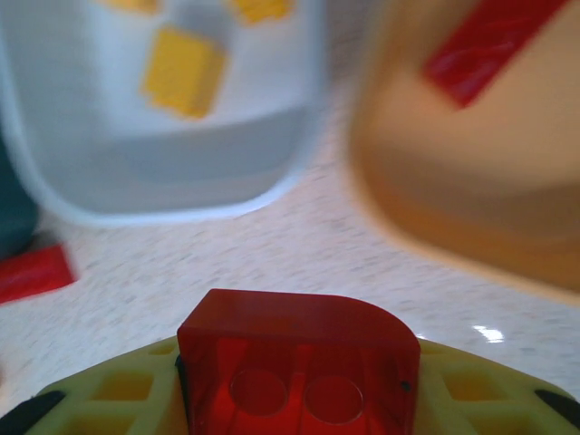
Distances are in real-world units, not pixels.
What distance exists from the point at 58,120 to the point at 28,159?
0.115 feet

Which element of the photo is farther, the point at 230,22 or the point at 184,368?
the point at 230,22

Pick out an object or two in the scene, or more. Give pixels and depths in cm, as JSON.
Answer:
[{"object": "orange tray", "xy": [471, 208], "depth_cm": 20.7}]

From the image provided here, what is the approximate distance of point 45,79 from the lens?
0.20 m

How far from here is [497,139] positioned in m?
0.20

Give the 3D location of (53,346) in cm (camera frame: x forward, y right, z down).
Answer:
(28.3, -19.2, 10.1)

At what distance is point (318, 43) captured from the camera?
201 mm

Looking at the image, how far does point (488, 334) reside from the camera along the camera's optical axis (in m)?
0.22

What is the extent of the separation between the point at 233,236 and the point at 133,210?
7.3cm

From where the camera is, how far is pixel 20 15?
0.19 metres

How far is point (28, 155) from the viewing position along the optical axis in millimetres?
186

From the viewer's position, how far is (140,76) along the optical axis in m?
0.23

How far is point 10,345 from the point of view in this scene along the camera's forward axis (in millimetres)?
290

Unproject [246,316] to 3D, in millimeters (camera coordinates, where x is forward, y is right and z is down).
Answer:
(77, -10, 21)

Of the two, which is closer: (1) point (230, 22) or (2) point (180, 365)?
(2) point (180, 365)

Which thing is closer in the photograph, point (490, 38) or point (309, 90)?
point (490, 38)

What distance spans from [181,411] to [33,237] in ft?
0.85

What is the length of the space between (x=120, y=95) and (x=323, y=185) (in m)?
0.15
